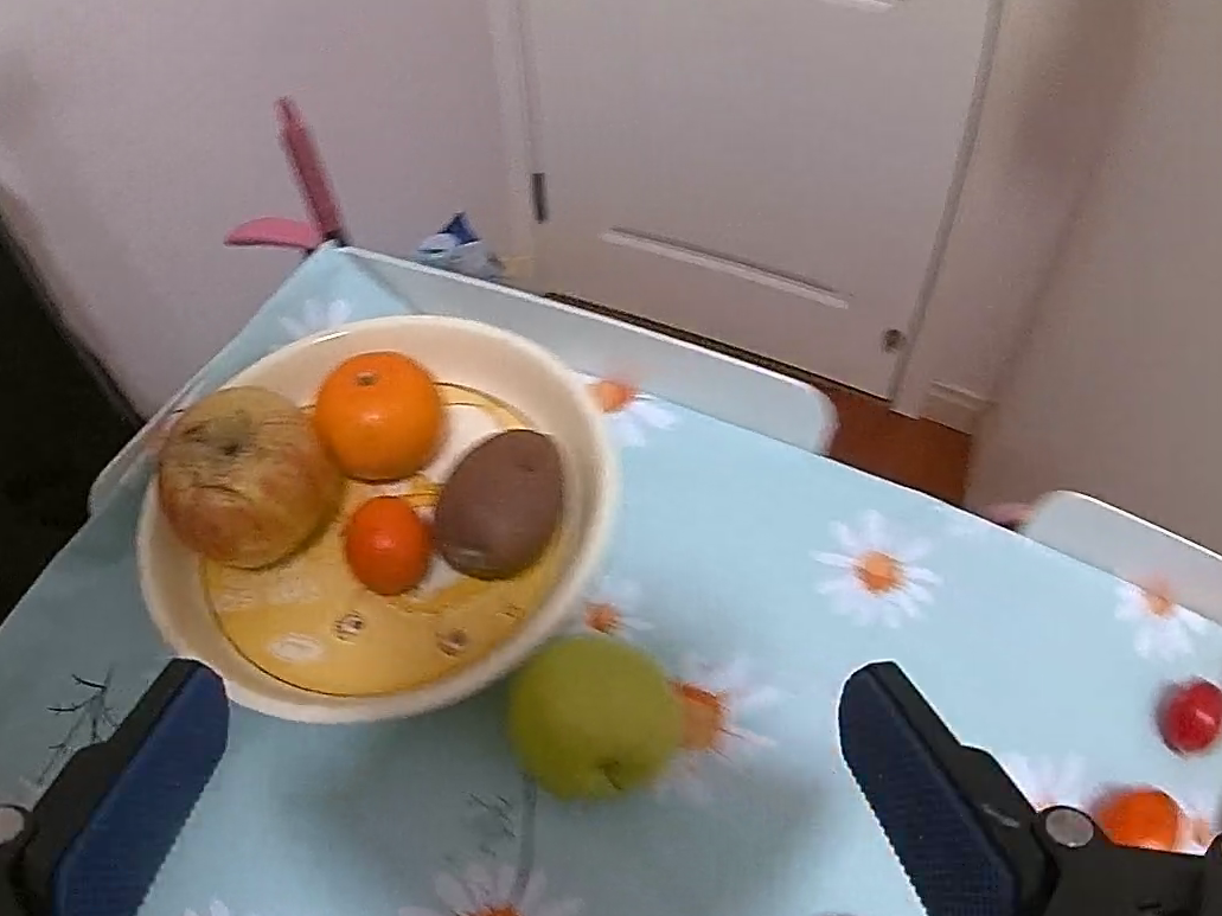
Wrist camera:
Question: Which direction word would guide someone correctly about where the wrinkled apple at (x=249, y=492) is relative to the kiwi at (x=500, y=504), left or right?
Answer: Left

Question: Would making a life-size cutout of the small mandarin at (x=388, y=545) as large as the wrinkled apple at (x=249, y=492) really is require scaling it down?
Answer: No

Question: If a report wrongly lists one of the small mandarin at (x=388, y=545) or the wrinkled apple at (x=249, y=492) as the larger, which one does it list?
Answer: The small mandarin

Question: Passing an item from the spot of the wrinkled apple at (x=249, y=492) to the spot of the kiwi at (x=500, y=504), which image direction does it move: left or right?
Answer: Right

